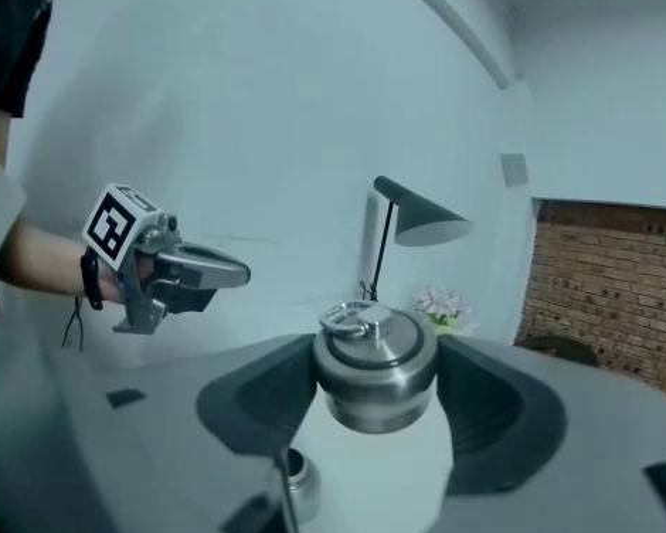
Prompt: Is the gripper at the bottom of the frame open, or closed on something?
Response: It's closed on the lid, holding it between its two dark fingers.

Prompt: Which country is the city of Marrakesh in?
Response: Marrakesh is in Morocco.

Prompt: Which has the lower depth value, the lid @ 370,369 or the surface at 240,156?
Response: The lid @ 370,369.

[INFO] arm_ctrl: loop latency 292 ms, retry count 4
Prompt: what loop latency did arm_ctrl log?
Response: 292 ms

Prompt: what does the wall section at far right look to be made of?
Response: Brick

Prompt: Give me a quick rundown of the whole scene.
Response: The wrist view shows a round metal piece with a wire clasp in front, above a white surface with a metal container lower down. Behind it are a desk lamp and some pale flowers against a plain wall, with a brick section on the right. On the left, a person's arm holds another gripper device with a black and white marker cube on it.

